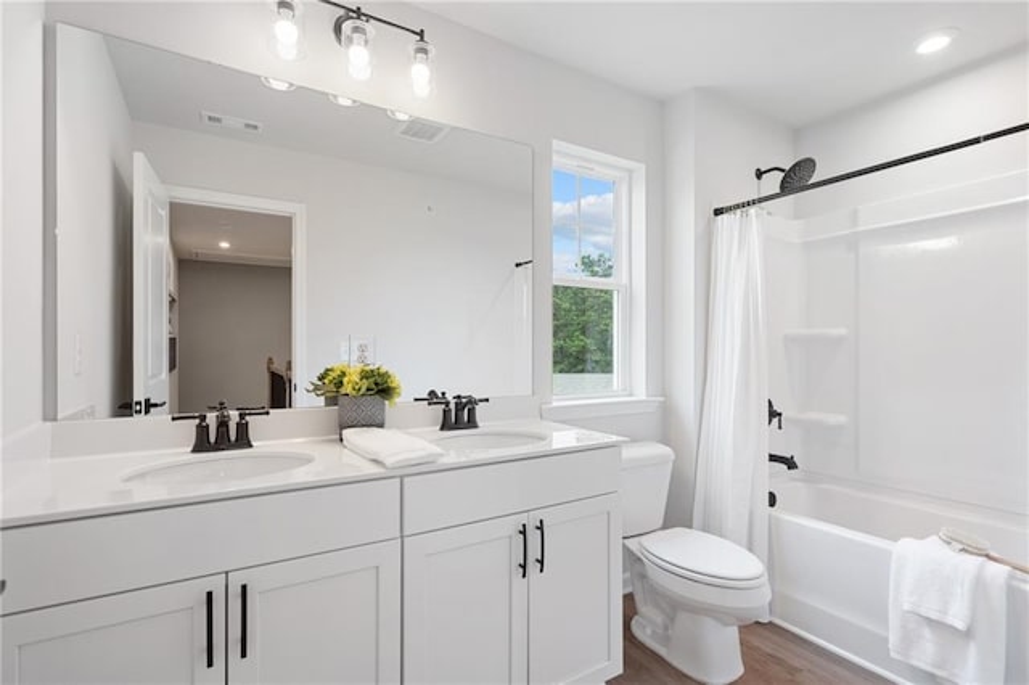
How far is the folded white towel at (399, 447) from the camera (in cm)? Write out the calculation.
Edges: (341, 442), (445, 453)
Actual size ~ 28.8 cm
Apparent size = sqrt((445 - 341)**2 + (453 - 442)**2) = 105 px
Focal length ~ 490 px
Distance from the camera = focal length * actual size / apparent size = 490 * 28.8 / 105 = 134.4 cm
